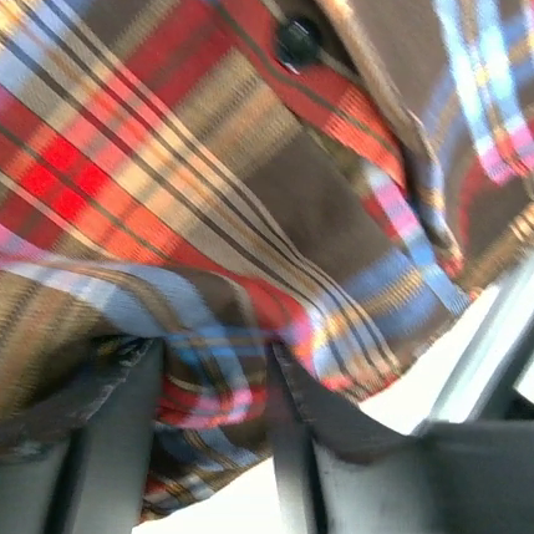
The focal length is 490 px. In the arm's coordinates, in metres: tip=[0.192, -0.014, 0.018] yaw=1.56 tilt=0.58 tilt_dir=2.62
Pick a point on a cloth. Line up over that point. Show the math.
Cloth: at (65, 171)
Spot straight below the gripper: (210, 354)
Error right in the picture ≈ -0.037 m
Error up in the picture ≈ 0.055 m
Picture right, in the arm's axes = (cos(yaw), sin(yaw)) = (cos(1.56), sin(1.56)) = (0.011, 1.000)
Picture up, in the arm's axes = (-sin(yaw), cos(yaw)) = (-1.000, 0.011)
Move = error right × picture right + error up × picture up = -0.037 × (0.011, 1.000) + 0.055 × (-1.000, 0.011) = (-0.055, -0.036) m
New position = tip + move = (0.192, -0.014) + (-0.055, -0.036) = (0.137, -0.050) m
Length of the move = √((-0.055)² + (-0.036)²) = 0.066 m
Lined up already (within 0.02 m)? 0.066 ≥ 0.02, so no
